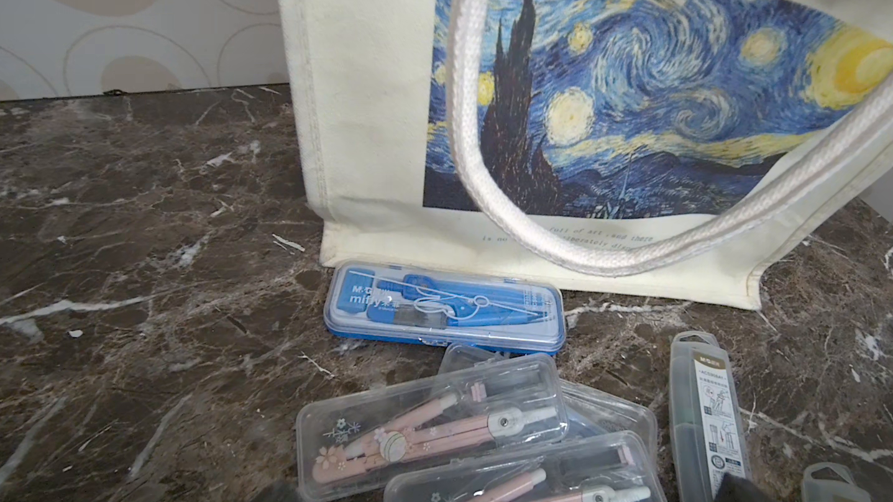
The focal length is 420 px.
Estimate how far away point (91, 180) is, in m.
0.293
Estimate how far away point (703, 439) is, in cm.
25.8
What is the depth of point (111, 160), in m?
0.307
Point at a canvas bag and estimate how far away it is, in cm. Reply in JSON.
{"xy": [668, 77], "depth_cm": 22.4}
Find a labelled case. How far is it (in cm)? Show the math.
Pixel: (373, 434)
Edges: (298, 457), (559, 392)
Size in the image = √((559 − 298)² + (457 − 392)²) = 269 px
True size ≈ 13.7 cm
Distance from the camera = focal length × true size / size in the image = 420 × 13.7 / 269 = 21.4 cm
